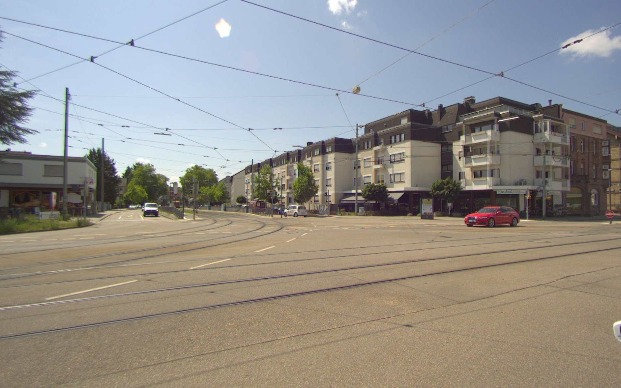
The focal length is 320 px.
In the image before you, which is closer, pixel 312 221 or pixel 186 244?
pixel 186 244

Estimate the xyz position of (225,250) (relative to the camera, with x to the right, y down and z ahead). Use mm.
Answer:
(-2756, 1758, 10599)

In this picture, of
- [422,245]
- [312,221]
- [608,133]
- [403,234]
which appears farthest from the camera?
[608,133]

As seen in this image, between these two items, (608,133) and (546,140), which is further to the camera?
(608,133)

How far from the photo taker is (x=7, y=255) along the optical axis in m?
9.52

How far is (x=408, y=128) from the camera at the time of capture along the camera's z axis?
147ft

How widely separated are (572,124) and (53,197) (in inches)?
2666

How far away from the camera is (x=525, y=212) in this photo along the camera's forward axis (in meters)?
39.4

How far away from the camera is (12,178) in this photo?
123ft

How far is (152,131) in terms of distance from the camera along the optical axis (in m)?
32.9

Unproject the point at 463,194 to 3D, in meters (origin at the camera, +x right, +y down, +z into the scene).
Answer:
(20.83, 0.10, 43.96)

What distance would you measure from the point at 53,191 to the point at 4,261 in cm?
3367

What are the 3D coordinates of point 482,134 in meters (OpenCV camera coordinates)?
(21.10, -6.98, 39.56)

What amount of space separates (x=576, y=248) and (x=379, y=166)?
38418mm

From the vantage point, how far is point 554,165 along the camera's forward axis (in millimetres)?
43156

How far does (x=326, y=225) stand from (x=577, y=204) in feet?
140

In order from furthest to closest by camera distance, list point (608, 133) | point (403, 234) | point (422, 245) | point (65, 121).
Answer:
point (608, 133), point (65, 121), point (403, 234), point (422, 245)

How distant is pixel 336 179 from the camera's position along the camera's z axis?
55440mm

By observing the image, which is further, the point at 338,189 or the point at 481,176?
the point at 338,189

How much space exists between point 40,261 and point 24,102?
88.6 feet

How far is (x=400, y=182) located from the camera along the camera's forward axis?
45934 millimetres

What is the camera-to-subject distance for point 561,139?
41917mm

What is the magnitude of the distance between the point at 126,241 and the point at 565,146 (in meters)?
55.5
